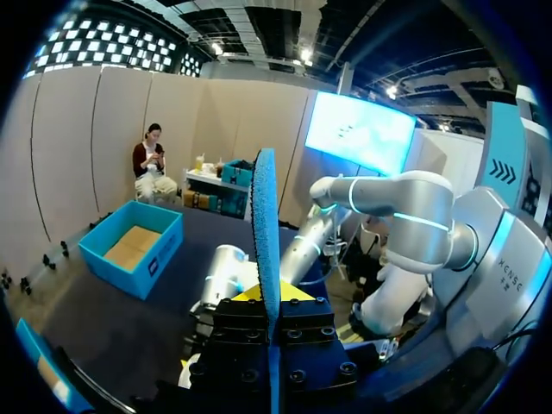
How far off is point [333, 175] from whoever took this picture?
210 cm
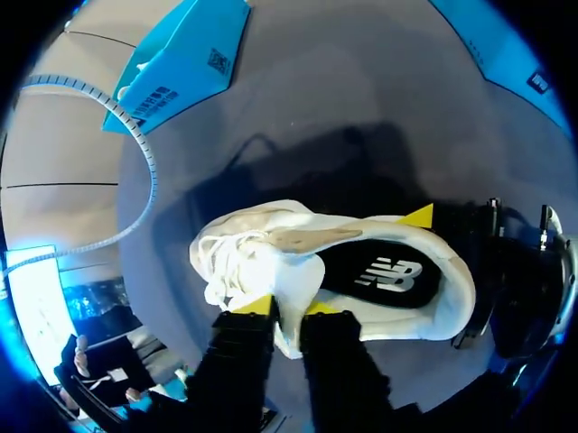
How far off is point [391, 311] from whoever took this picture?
13 cm
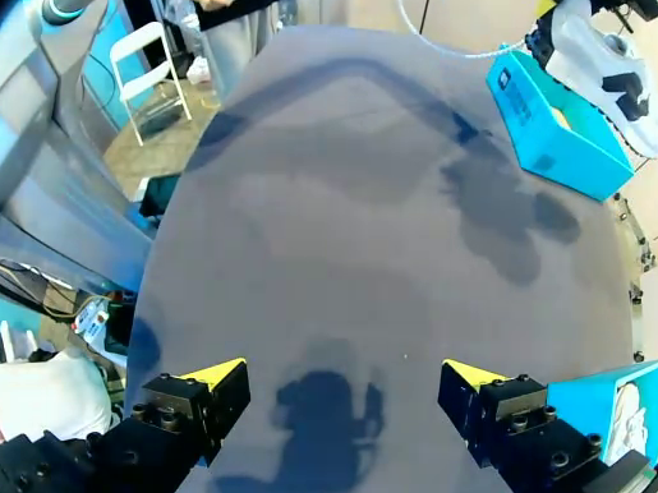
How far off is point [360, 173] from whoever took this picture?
42 cm
